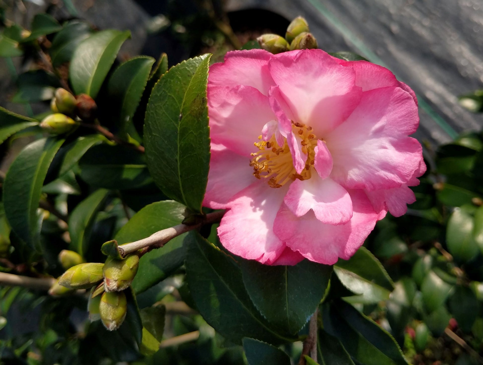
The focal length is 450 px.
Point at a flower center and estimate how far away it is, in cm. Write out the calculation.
Position in the image: (282, 158)
Opposite edges: (253, 176), (316, 138)
Apparent size = √((316 − 253)² + (176 − 138)²) = 74 px
True size ≈ 2.9 cm
Depth = focal length × true size ÷ apparent size = 450 × 2.9 ÷ 74 = 17.6 cm
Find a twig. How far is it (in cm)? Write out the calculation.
Position in the image: (166, 235)
Opposite edges: (120, 253), (224, 213)
Apparent size = √((224 − 120)² + (253 − 213)²) = 111 px
True size ≈ 3.6 cm
Depth = focal length × true size ÷ apparent size = 450 × 3.6 ÷ 111 = 14.6 cm
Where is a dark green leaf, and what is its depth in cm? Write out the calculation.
Position in the image: (179, 133)
Opposite edges: (179, 201), (180, 63)
Apparent size = √((180 − 179)² + (201 − 63)²) = 138 px
True size ≈ 4.7 cm
Depth = focal length × true size ÷ apparent size = 450 × 4.7 ÷ 138 = 15.3 cm
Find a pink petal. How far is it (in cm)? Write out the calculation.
Position in the image: (326, 234)
Opposite edges: (281, 238), (375, 224)
Apparent size = √((375 − 281)² + (238 − 224)²) = 95 px
True size ≈ 3.2 cm
Depth = focal length × true size ÷ apparent size = 450 × 3.2 ÷ 95 = 15.2 cm
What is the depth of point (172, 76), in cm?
15.1
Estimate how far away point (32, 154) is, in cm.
19.2
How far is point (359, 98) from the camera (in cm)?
15.5
